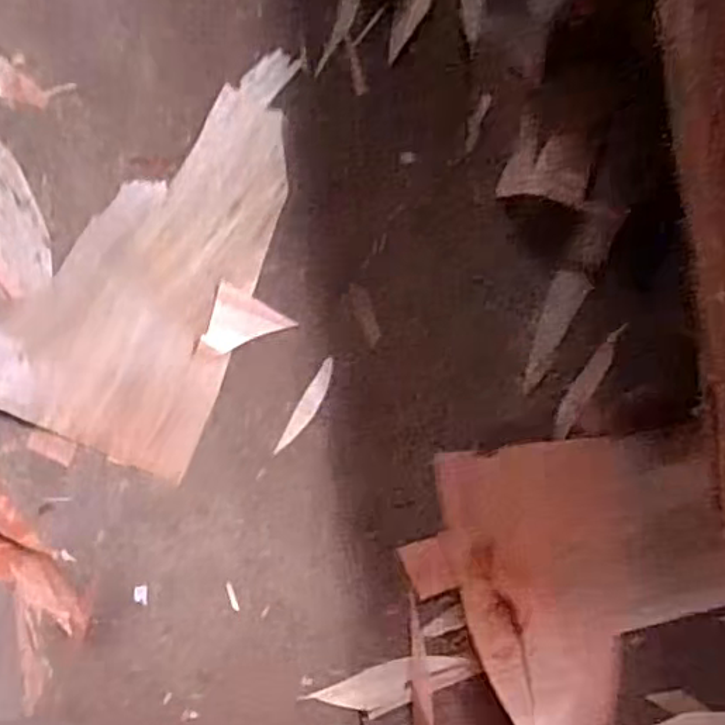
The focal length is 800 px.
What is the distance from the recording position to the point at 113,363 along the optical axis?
2.825 feet

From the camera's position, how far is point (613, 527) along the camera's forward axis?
924 millimetres

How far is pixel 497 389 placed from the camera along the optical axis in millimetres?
931

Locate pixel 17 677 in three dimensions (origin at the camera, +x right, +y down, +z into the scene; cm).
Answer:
(-36.9, 33.7, 81.7)

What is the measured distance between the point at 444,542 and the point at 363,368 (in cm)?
21.9

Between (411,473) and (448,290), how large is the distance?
0.212 metres

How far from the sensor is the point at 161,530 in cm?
88.1

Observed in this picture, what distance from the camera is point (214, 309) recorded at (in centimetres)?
88.4

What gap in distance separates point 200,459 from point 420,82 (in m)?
0.483

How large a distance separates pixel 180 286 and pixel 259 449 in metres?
0.201

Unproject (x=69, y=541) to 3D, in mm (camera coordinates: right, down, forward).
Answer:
(-326, 199, 863)

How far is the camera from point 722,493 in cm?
68.5

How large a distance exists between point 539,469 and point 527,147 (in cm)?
35.9

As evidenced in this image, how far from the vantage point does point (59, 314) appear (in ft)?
2.782

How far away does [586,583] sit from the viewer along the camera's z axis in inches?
36.27

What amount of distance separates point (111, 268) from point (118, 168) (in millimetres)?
109

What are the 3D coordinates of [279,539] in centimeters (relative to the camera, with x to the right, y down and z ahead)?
(-9.4, 20.2, 89.6)

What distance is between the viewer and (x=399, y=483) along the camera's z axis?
0.913 meters
